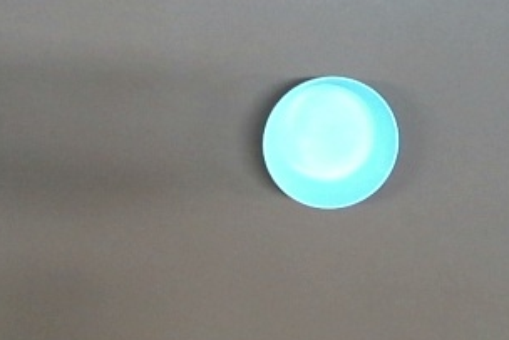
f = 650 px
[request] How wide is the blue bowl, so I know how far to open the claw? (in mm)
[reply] 124 millimeters.
